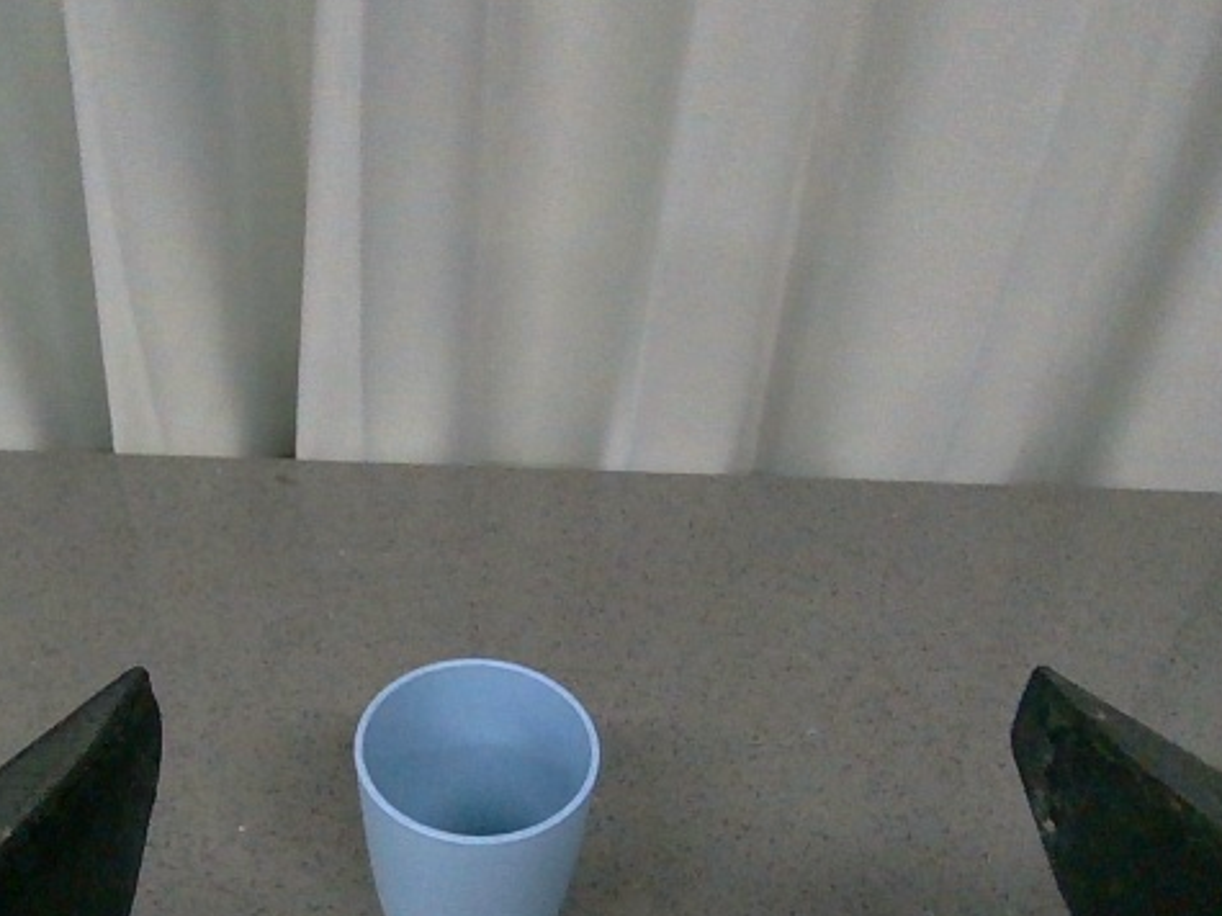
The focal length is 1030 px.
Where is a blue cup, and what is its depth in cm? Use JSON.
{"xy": [477, 752], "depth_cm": 37.4}
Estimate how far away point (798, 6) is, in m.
0.512
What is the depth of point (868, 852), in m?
0.412
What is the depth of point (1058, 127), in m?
0.542
